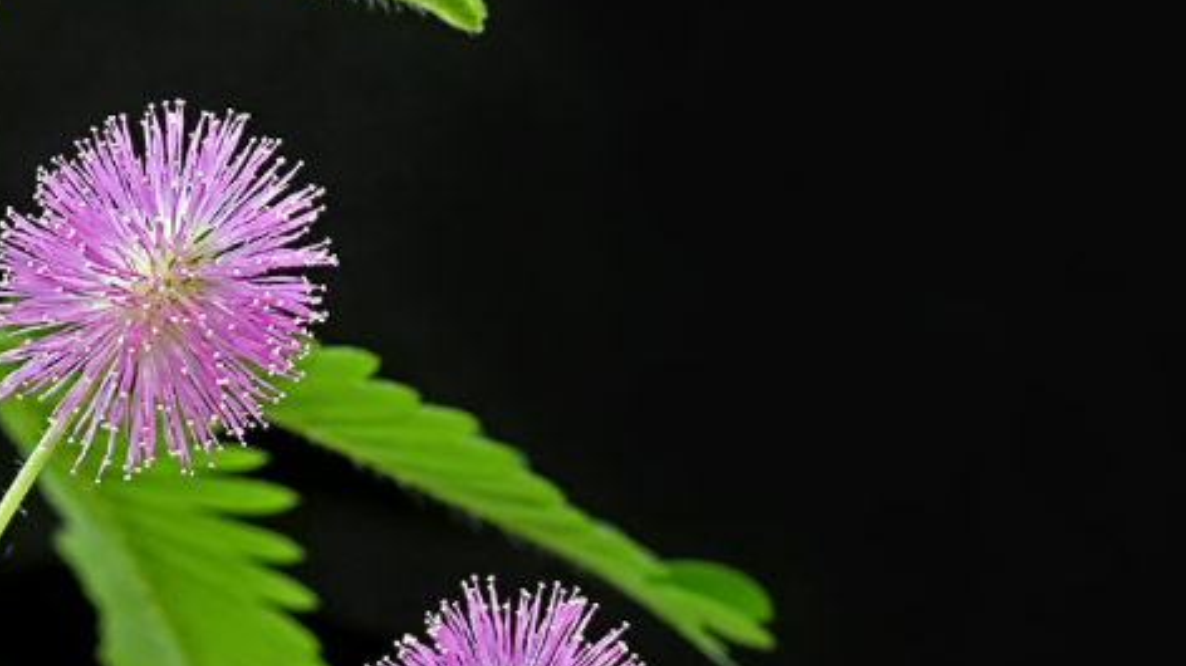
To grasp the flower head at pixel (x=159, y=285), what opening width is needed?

~1.8 cm

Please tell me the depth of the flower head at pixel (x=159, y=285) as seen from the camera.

~16.5 cm

